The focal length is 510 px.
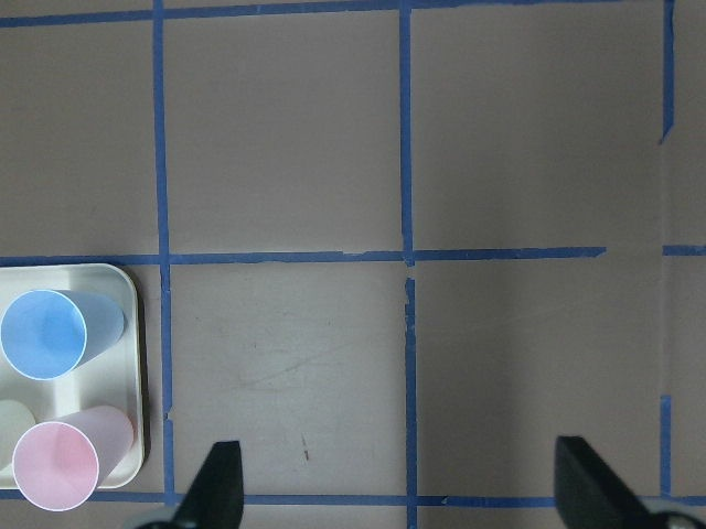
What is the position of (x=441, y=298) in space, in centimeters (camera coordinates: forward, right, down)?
(49.0, 8.2, 3.0)

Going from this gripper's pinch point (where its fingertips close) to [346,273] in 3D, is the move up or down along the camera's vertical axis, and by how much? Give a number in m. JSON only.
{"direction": "up", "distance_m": 0.050}

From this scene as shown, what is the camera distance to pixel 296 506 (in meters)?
0.503

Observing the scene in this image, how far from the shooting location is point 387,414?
0.496 meters

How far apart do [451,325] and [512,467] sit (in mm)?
149

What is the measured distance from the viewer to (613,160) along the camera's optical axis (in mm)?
478

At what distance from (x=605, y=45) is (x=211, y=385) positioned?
0.495 metres

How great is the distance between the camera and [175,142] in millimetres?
499

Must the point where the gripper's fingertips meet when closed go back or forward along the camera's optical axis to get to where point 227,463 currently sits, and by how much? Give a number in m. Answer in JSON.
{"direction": "back", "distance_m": 0.028}

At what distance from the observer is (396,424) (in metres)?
0.496

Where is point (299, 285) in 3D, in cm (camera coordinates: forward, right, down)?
(49.7, -5.5, 1.9)

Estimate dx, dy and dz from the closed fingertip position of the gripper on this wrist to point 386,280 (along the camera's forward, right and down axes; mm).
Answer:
(332, 17, -44)

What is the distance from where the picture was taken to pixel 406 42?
1.588ft

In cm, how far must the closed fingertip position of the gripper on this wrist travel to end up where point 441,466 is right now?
36.8

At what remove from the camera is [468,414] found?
492mm

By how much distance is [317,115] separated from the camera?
49.1 centimetres

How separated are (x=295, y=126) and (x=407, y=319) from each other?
21.5cm

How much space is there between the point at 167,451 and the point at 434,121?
41.5 cm

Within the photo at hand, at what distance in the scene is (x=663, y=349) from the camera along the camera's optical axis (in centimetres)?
48.1

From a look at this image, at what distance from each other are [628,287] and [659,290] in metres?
0.029

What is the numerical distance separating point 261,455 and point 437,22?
0.450 metres

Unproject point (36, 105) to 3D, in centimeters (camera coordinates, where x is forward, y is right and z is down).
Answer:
(50.5, -31.6, -16.0)
